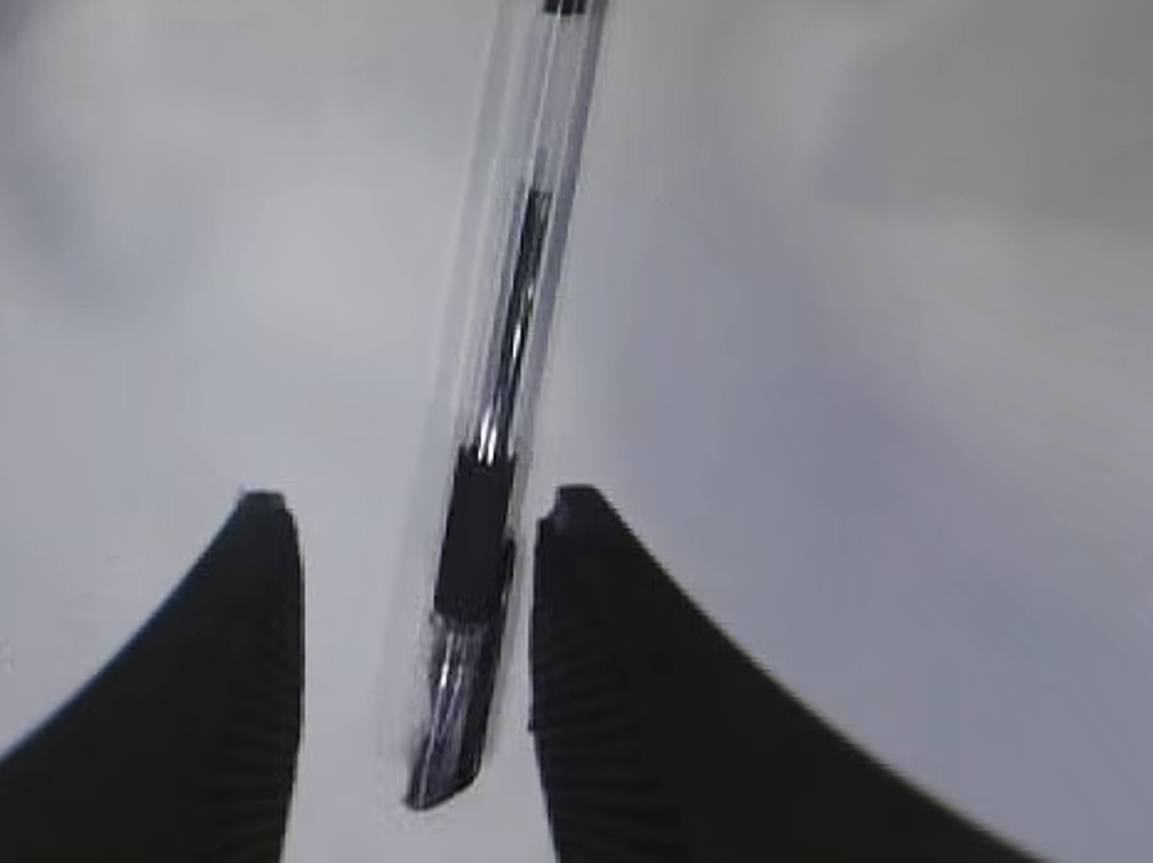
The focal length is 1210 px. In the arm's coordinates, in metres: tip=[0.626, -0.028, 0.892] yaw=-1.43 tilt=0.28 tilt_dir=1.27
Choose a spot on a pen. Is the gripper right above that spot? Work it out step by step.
Pen: pixel (504, 395)
Spot straight below the gripper: (532, 261)
Error right in the image ≈ -0.003 m
Error up in the image ≈ -0.024 m
Image right, in the arm's axes = (cos(yaw), sin(yaw)) = (cos(-1.43), sin(-1.43)) = (0.140, -0.990)
Image up, in the arm's axes = (-sin(yaw), cos(yaw)) = (0.990, 0.140)
Move = error right × image right + error up × image up = -0.003 × (0.140, -0.990) + (-0.024) × (0.990, 0.140) = (-0.024, 0.000) m
Target = tip + move = (0.626, -0.028) + (-0.024, 0.000) = (0.602, -0.028) m
Distance to move = √((-0.024)² + 0.000²) = 0.024 m
Lined up (within 0.02 m)? 0.024 ≥ 0.02, so no
